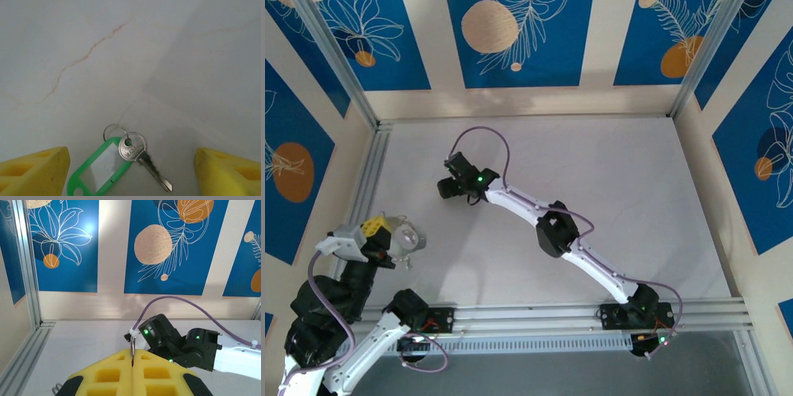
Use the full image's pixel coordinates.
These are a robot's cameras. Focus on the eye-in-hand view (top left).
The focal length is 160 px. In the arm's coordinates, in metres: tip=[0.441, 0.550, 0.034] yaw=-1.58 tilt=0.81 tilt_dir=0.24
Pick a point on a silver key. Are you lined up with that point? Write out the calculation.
Silver key: pixel (134, 148)
Spot straight below the gripper: (135, 154)
Error right in the image ≈ 0.000 m
Error up in the image ≈ 0.004 m
Image right, in the arm's axes = (cos(yaw), sin(yaw)) = (cos(-1.58), sin(-1.58)) = (-0.009, -1.000)
Image up, in the arm's axes = (-sin(yaw), cos(yaw)) = (1.000, -0.009)
Move = error right * image right + error up * image up = 0.000 * (-0.009, -1.000) + 0.004 * (1.000, -0.009) = (0.004, 0.000) m
Goal = tip + move = (0.441, 0.550) + (0.004, 0.000) = (0.445, 0.550) m
Length of the move = sqrt(0.004^2 + 0.000^2) = 0.004 m
Lined up (within 0.02 m)? 0.004 < 0.02, so yes
